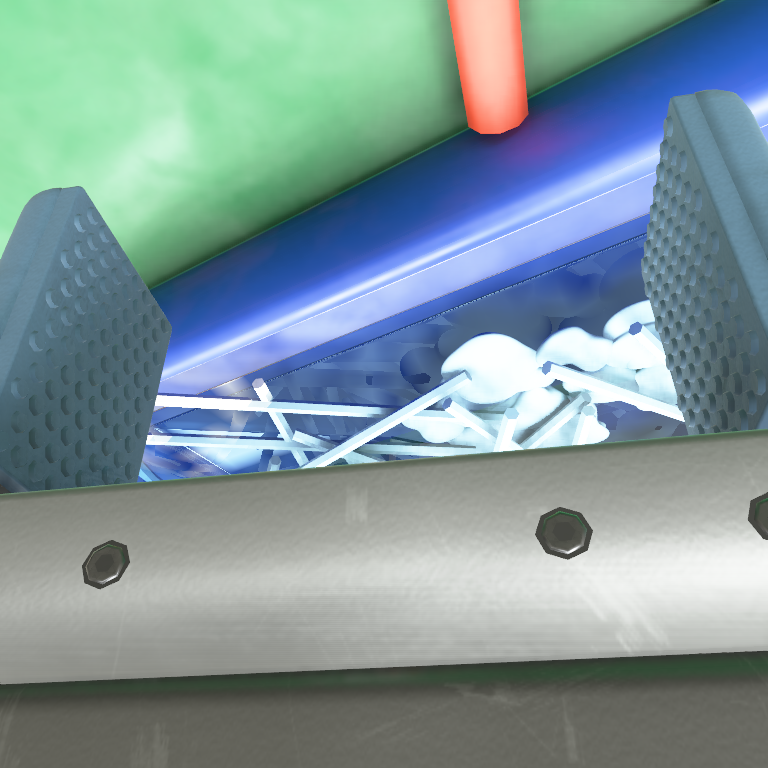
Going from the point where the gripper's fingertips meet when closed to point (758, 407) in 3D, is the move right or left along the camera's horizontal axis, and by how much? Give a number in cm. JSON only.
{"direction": "right", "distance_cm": 4.5}

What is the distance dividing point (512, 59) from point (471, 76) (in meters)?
0.012

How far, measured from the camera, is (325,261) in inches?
9.60

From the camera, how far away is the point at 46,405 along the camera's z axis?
0.104 metres

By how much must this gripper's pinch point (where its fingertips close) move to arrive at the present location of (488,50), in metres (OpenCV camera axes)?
(0.030, -0.066, 0.073)

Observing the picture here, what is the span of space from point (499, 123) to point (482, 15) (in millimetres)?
34

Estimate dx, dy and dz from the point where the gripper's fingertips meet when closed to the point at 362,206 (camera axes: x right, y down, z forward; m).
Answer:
(-0.007, -0.034, 0.121)

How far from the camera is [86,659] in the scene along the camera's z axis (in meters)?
0.064

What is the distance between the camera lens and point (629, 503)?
0.063 meters

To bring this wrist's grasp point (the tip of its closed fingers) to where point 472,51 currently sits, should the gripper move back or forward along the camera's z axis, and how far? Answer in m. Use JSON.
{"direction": "forward", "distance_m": 0.075}

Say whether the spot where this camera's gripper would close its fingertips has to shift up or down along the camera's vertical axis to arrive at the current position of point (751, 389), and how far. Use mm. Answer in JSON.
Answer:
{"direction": "down", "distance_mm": 28}

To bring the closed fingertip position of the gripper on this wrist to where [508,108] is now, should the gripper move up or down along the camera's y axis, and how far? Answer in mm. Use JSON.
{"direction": "up", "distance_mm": 56}

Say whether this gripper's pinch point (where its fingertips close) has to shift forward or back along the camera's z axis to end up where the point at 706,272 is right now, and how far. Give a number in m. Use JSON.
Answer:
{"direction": "back", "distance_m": 0.033}

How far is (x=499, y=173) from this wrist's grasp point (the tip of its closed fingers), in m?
0.104

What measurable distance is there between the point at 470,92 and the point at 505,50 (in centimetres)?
1.7

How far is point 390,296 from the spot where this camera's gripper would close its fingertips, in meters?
0.170

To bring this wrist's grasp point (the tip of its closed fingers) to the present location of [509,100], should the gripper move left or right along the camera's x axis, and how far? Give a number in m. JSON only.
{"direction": "right", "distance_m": 0.039}

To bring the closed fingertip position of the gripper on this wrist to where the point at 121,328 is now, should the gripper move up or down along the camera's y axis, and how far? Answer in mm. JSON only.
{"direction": "down", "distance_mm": 18}

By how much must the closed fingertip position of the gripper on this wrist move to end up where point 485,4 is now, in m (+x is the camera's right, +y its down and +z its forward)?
(0.028, -0.074, 0.063)

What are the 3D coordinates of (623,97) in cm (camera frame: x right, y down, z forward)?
(6.9, -8.3, 20.6)
